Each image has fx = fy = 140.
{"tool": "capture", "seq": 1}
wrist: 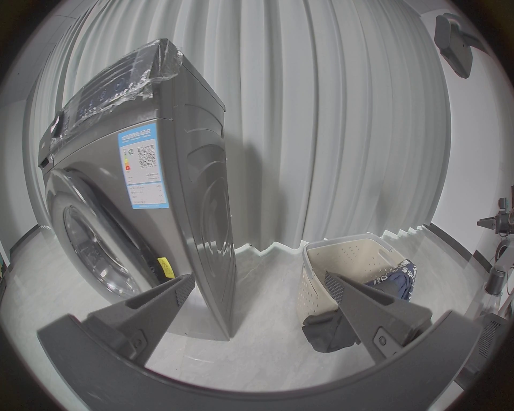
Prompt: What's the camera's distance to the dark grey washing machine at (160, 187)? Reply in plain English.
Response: Maybe 6.2 inches.

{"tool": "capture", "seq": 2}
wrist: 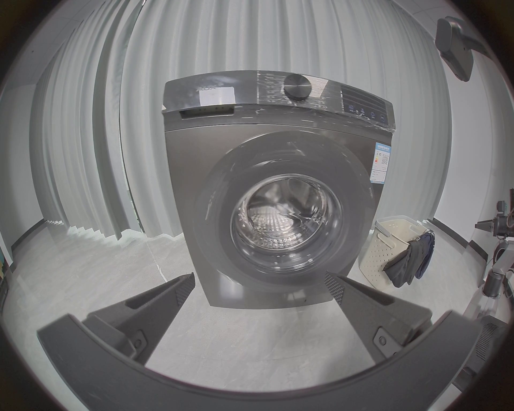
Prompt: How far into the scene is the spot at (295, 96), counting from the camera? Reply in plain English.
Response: The depth is 8.7 inches.

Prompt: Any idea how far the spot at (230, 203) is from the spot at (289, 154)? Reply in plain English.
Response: Around 6.6 inches, point to point.

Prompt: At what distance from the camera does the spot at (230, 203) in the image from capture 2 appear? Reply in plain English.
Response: About 12.4 inches from the camera.

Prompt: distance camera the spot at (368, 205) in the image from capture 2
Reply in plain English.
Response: 11.7 inches, roughly.

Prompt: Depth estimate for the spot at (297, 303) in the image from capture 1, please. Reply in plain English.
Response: Estimated at 20.5 inches.

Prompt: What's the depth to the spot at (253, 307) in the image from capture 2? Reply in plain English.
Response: It's roughly 21.3 inches from the lens.

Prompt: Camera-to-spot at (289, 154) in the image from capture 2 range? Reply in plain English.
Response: Estimated at 10.4 inches.

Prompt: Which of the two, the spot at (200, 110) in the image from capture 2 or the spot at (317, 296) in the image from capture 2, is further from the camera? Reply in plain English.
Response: The spot at (317, 296) in the image from capture 2 lies farther out.

